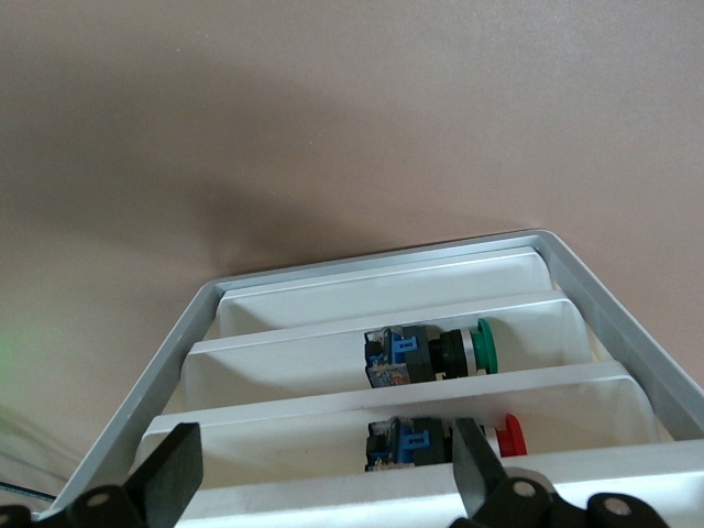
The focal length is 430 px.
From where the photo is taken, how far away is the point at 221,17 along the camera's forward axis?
10.58 inches

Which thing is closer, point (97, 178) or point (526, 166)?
point (526, 166)

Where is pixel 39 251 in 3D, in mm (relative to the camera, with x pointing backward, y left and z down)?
(-364, 272, -15)

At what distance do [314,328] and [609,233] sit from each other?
0.774 feet

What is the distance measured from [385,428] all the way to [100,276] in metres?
0.296

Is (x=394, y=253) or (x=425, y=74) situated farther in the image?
(x=394, y=253)

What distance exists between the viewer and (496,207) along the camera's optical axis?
32.0cm

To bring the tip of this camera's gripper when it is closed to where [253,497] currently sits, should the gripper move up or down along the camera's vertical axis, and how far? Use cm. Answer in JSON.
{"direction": "down", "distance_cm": 2.8}

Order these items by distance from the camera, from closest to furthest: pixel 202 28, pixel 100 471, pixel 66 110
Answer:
1. pixel 100 471
2. pixel 202 28
3. pixel 66 110

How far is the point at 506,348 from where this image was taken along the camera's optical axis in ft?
0.872

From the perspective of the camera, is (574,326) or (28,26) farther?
(28,26)

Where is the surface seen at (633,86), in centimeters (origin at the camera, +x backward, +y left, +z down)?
(-27.4, -18.0, -11.8)

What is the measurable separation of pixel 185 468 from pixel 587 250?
31.7cm

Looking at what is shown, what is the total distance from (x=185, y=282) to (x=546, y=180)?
0.303m

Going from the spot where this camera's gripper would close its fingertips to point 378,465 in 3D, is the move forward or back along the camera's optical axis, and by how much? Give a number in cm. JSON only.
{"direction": "forward", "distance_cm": 4.0}

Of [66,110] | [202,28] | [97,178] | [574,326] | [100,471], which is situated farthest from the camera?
[97,178]

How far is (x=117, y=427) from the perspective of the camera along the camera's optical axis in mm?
223

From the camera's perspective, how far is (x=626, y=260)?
13.15 inches

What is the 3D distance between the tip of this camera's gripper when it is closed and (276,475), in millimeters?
94

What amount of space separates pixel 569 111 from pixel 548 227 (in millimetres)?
84

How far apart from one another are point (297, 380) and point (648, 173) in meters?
0.286

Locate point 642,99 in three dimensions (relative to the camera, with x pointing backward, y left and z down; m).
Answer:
(-0.278, -0.189, -0.111)

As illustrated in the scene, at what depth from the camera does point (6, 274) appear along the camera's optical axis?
1.237 ft

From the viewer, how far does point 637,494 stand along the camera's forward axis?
14.9 cm

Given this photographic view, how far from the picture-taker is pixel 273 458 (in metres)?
0.230

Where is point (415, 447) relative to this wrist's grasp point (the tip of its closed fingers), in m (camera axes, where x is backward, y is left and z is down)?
(-0.039, -0.039, 0.023)

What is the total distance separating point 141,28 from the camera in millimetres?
274
